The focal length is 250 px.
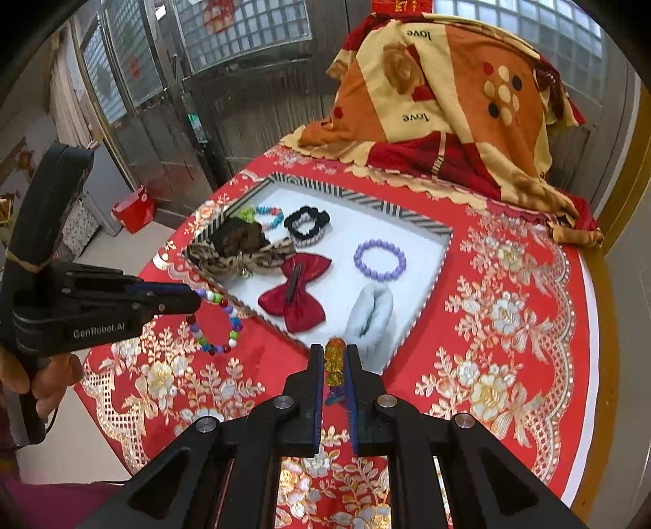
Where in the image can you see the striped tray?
[420, 302]

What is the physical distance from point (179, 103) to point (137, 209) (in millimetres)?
1516

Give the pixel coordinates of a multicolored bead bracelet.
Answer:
[218,322]

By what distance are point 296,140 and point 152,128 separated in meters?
1.33

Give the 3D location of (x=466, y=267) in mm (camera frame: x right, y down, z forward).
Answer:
(191, -30, 309)

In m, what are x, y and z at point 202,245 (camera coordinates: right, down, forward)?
(-0.161, -0.055, 0.290)

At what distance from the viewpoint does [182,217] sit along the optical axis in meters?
1.83

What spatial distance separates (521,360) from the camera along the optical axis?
0.23 metres

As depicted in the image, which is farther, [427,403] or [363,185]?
[363,185]

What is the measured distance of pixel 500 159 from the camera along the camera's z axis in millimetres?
349

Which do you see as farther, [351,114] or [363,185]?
[351,114]

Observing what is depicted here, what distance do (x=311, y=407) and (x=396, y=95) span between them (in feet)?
1.97

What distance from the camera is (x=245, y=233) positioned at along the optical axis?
319mm

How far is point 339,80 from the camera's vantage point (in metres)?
0.50

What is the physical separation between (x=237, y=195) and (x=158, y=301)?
384 mm

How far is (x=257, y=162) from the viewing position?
513 mm

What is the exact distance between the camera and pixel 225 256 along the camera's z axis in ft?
1.02

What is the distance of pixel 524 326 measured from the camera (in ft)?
0.81

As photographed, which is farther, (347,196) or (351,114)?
(351,114)
